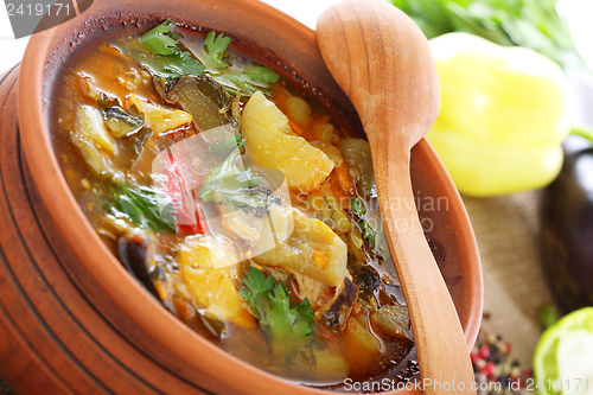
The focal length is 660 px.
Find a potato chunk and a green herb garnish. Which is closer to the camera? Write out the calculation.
Potato chunk: at (282, 146), depth ~ 24.6 cm
Green herb garnish: at (279, 313), depth ~ 21.4 cm
Depths: 21.4 < 24.6
Answer: green herb garnish
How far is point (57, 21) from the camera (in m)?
0.207
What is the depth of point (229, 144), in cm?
23.9
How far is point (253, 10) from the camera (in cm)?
26.5
